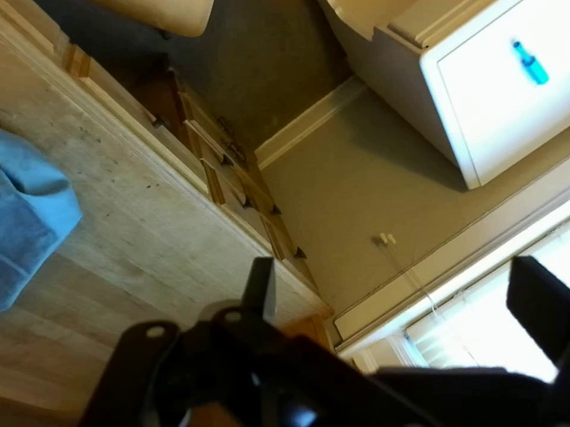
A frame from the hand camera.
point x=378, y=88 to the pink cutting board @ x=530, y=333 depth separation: Pink cutting board not found
